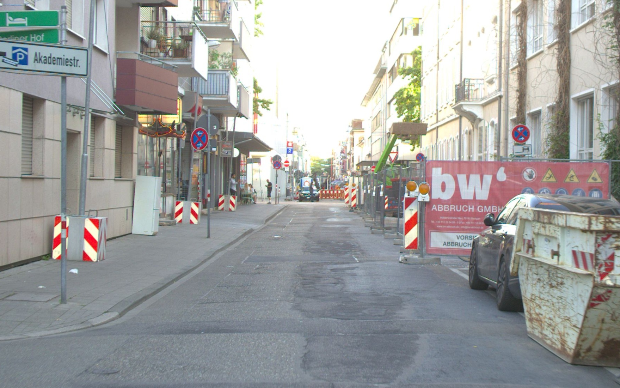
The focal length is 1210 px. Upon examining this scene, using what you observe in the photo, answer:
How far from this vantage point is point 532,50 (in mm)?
40424

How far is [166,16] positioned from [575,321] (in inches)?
1077

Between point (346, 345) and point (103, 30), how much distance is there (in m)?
12.0

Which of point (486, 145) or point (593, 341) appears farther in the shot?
point (486, 145)

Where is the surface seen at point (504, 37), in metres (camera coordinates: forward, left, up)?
(48.08, -7.75, 6.20)

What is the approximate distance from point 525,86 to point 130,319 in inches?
1245

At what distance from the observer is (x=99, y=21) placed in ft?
80.3

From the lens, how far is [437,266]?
22.1 metres

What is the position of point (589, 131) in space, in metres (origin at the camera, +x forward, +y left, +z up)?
(33.01, -7.66, 1.70)

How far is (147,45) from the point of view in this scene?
31.1 metres

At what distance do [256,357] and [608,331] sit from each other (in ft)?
9.54

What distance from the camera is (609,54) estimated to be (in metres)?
29.9

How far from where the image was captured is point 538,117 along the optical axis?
40242mm

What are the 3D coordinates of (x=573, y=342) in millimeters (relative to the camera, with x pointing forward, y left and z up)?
(10162, -2222, -1245)

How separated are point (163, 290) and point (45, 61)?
4090mm

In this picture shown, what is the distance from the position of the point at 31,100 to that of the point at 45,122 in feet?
5.74

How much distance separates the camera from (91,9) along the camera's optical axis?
2394cm

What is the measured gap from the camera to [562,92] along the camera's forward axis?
3607cm

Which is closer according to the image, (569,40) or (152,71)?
(152,71)

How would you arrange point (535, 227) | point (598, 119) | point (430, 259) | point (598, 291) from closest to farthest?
1. point (598, 291)
2. point (535, 227)
3. point (430, 259)
4. point (598, 119)

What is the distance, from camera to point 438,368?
966cm

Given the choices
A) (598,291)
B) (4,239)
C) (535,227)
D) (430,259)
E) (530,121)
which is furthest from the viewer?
(530,121)

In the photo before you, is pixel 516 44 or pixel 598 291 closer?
pixel 598 291
